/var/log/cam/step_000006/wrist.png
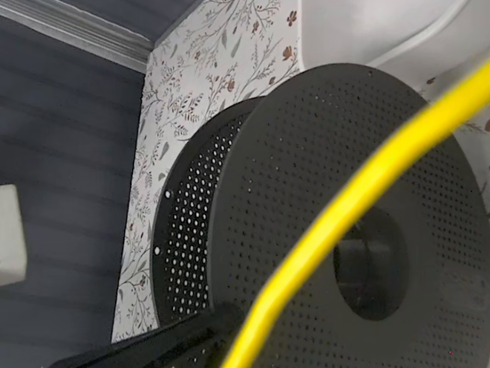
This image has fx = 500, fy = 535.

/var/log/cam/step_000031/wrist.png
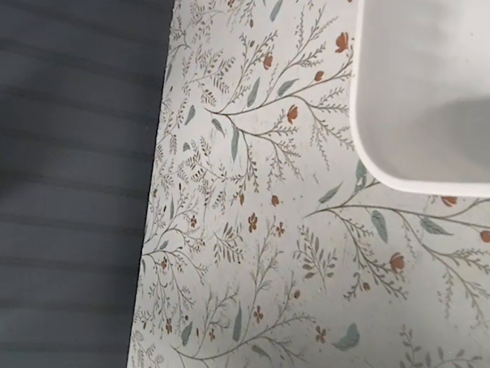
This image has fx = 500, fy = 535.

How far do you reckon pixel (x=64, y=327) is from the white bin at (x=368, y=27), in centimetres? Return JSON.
{"result_cm": 61.5}
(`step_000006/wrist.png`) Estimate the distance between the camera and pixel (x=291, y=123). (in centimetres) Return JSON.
{"result_cm": 24.0}
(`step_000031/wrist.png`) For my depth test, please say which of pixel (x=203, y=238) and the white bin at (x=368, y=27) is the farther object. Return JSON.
{"result": "pixel (x=203, y=238)"}
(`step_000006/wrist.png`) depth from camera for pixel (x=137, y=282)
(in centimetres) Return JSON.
{"result_cm": 72.3}
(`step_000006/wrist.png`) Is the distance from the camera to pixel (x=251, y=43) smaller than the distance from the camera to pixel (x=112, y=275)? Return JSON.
{"result": true}
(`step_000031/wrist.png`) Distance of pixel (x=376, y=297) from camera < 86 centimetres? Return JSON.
{"result": true}
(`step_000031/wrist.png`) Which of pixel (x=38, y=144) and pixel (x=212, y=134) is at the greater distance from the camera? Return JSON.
{"result": "pixel (x=38, y=144)"}
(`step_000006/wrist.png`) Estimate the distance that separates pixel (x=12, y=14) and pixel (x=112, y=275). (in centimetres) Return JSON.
{"result_cm": 45.4}
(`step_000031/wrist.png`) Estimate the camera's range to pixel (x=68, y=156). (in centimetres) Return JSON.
{"result_cm": 71.9}
